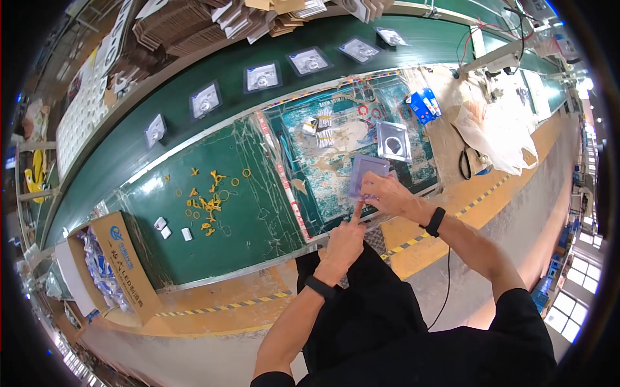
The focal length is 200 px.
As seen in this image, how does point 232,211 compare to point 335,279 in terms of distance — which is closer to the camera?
point 335,279

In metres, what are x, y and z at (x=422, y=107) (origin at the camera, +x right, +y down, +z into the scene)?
(0.327, -0.240, 0.464)

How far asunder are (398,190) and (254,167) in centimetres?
35.0

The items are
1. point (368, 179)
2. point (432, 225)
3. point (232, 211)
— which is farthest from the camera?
point (232, 211)

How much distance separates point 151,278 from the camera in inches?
19.69

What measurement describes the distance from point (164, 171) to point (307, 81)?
484mm

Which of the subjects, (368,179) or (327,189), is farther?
(327,189)

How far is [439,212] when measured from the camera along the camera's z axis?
35.3 cm

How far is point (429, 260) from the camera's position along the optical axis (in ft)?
4.780

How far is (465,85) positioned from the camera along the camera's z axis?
48.1cm

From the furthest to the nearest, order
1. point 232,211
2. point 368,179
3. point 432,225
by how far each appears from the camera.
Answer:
point 232,211 > point 368,179 > point 432,225

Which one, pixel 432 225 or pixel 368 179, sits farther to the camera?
pixel 368 179

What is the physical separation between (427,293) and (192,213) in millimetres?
2132

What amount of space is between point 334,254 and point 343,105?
0.371m

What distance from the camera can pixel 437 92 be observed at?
19.24 inches

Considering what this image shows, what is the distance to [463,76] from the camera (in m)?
0.468

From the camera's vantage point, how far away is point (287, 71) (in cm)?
46.6

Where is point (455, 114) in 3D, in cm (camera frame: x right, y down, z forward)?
(49.1, -25.4, 49.0)

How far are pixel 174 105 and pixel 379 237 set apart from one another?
4.616 feet

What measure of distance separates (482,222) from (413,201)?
189.9cm

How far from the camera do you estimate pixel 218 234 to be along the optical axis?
0.505 metres

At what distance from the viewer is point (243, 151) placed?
484 millimetres

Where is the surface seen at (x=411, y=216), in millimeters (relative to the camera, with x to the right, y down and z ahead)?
(222, 55, 387)
